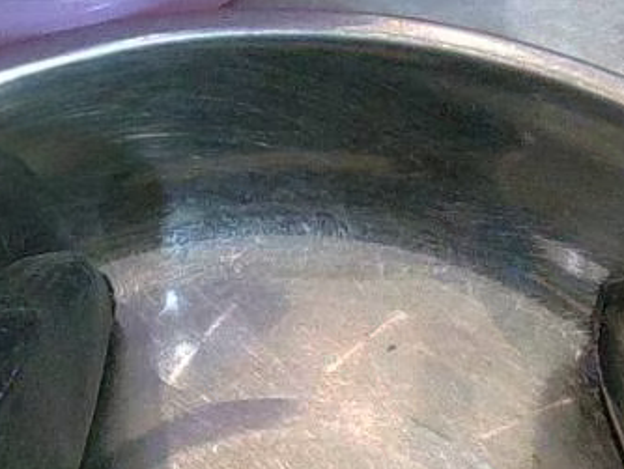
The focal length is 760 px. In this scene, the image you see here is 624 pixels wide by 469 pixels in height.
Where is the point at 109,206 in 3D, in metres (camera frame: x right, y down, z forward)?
(-0.029, -0.004, 0.105)

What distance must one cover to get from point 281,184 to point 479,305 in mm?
34

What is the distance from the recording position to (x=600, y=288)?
105mm

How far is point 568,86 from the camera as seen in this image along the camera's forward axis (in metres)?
0.094

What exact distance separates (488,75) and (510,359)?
39mm

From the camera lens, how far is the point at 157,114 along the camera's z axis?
10.0 cm

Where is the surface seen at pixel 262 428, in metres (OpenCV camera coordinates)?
(-0.007, 0.026, 0.099)

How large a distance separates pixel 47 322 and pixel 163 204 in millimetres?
37

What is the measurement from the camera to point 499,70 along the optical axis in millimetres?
96

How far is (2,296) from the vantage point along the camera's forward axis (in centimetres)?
7.9

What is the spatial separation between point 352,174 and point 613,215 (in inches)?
1.41

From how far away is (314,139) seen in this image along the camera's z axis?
0.106 metres

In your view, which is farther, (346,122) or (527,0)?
(527,0)

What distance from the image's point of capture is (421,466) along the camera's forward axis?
3.82 inches

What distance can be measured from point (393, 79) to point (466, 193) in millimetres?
21

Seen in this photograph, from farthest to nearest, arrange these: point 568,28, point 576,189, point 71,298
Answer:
point 568,28 > point 576,189 > point 71,298

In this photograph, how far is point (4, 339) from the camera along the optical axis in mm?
69

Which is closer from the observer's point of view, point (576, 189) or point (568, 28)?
point (576, 189)

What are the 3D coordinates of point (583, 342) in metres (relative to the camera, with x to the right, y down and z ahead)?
(0.038, 0.015, 0.107)

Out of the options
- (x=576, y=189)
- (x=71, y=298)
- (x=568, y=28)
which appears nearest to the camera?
(x=71, y=298)

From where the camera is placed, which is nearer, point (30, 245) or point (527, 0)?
point (30, 245)

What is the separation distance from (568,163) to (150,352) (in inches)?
2.45

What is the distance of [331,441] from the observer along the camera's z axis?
0.322 ft
